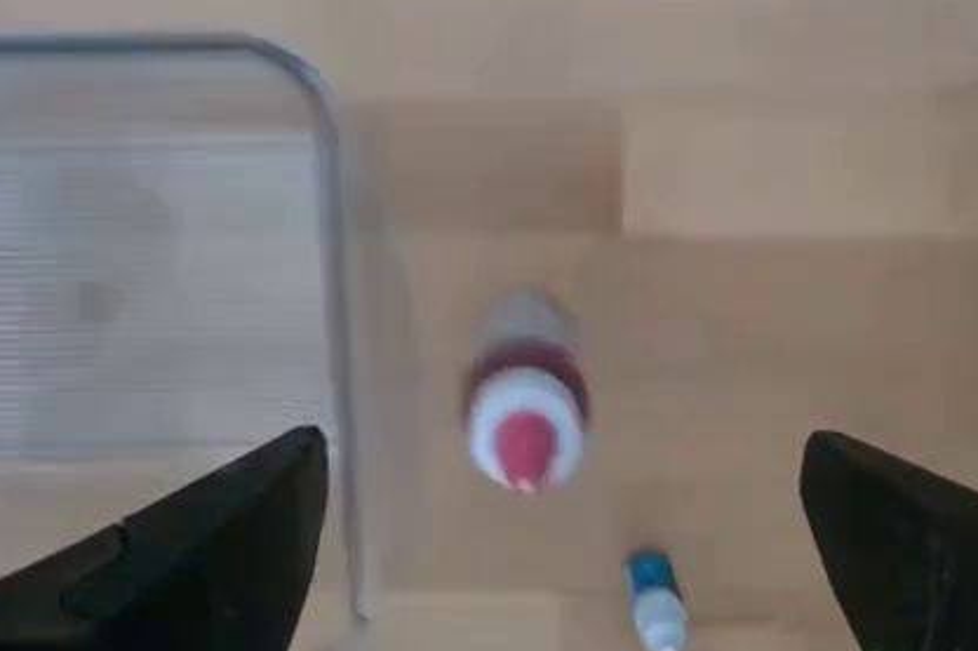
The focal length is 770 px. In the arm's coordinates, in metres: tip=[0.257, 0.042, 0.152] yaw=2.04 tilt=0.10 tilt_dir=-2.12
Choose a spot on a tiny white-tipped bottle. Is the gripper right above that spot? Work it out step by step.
Tiny white-tipped bottle: at (661, 621)
Where the gripper would land: (561, 252)
Gap right in the image ≈ 0.037 m
Gap up in the image ≈ -0.122 m
Image right, in the arm's axes = (cos(yaw), sin(yaw)) = (cos(2.04), sin(2.04)) = (-0.452, 0.892)
Image up, in the arm's axes = (-sin(yaw), cos(yaw)) = (-0.892, -0.452)
Move = gap right × image right + gap up × image up = 0.037 × (-0.452, 0.892) + (-0.122) × (-0.892, -0.452) = (0.092, 0.088) m
Target = tip + move = (0.257, 0.042) + (0.092, 0.088) = (0.349, 0.130) m
Length of the move = √(0.092² + 0.088²) = 0.127 m
Lined up (within 0.02 m)? 0.127 ≥ 0.02, so no
